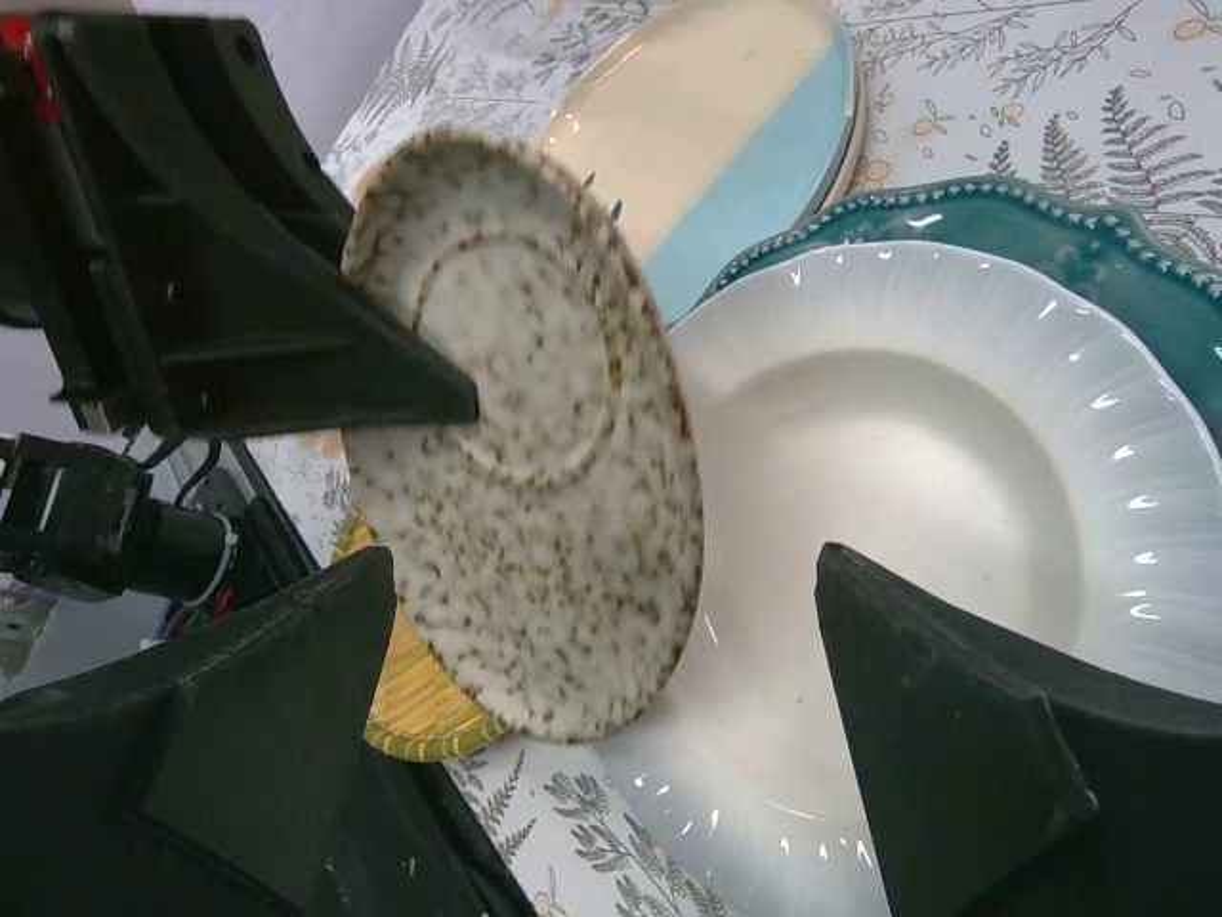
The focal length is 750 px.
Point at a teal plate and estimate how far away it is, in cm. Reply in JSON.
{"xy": [1100, 253], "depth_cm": 19.2}
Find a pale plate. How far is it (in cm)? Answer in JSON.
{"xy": [923, 405], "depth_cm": 20.8}
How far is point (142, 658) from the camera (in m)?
0.09
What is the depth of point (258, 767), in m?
0.09
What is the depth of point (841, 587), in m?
0.13
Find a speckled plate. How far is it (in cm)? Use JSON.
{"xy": [541, 526], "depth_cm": 20.7}
